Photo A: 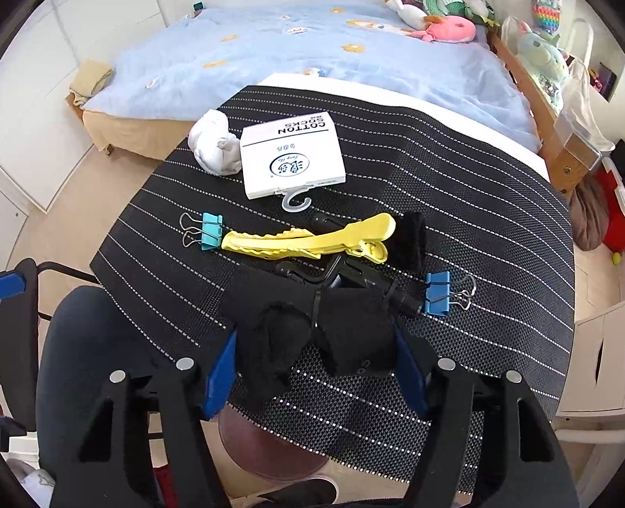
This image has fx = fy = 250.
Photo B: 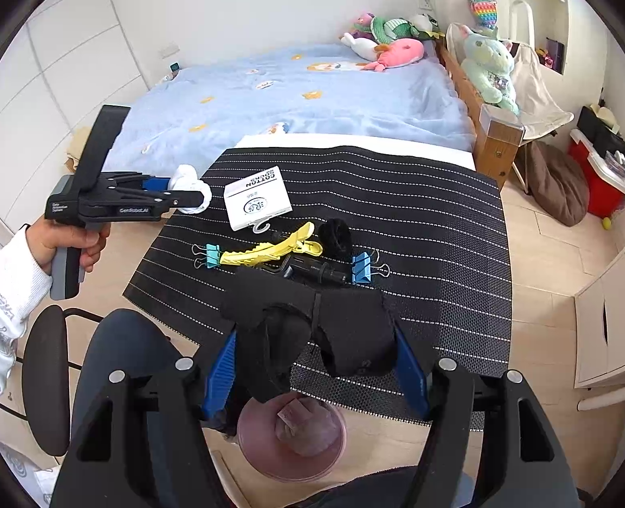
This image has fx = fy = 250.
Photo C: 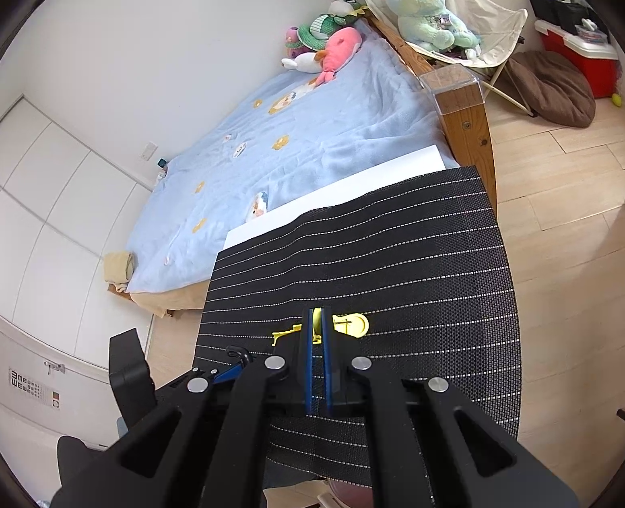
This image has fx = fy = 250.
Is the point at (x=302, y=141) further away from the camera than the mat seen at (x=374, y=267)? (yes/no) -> Yes
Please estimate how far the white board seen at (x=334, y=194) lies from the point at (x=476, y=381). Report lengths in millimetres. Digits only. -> 268
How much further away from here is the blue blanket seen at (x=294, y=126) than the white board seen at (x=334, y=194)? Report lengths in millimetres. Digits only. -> 394
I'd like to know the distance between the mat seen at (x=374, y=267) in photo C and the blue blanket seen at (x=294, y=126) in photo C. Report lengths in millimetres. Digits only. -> 649
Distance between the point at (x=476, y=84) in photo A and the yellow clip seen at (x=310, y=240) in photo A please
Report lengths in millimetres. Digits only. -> 578
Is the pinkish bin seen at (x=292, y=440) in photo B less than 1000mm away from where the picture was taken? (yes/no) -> Yes
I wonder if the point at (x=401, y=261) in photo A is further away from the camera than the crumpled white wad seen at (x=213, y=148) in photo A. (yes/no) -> No
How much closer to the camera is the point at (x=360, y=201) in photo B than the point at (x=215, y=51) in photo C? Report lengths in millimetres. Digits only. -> 742
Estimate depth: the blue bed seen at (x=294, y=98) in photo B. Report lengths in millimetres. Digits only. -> 673
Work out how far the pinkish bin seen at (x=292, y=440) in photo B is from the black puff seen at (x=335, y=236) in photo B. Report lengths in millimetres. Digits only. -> 561
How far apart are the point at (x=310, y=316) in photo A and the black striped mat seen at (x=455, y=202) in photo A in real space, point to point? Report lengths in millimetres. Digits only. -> 144
